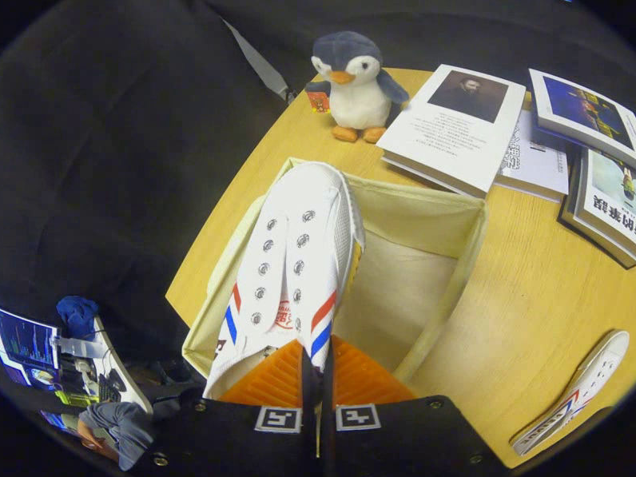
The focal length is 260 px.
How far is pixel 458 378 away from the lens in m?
0.257

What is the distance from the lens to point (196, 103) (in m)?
0.730

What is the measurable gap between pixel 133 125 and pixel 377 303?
88.9cm

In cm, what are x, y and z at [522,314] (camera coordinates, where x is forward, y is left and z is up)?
(25.1, -26.6, -11.5)

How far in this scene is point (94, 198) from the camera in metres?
0.623

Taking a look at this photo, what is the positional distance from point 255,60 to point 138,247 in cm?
96.8

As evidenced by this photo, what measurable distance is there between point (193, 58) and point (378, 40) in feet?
1.994

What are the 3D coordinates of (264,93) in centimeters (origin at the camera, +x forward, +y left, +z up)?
(89.1, 21.5, 67.1)

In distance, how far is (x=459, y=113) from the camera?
0.320 metres

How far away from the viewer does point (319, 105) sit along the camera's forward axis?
43.6 centimetres

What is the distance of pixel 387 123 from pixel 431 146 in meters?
0.127

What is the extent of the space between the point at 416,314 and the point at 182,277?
47.1 centimetres

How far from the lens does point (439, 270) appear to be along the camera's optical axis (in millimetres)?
320

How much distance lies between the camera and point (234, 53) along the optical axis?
2.287 feet

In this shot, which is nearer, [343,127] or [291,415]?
[291,415]

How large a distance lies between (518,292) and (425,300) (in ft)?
0.439

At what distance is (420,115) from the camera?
347 millimetres

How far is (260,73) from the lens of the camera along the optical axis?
87.5 centimetres

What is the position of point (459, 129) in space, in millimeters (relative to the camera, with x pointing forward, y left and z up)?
(310, -206, 181)

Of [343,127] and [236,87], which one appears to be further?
[236,87]

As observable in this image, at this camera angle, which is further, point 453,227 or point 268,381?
point 453,227

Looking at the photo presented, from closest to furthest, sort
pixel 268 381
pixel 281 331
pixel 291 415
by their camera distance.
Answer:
1. pixel 291 415
2. pixel 268 381
3. pixel 281 331

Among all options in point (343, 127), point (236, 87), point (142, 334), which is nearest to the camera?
point (343, 127)
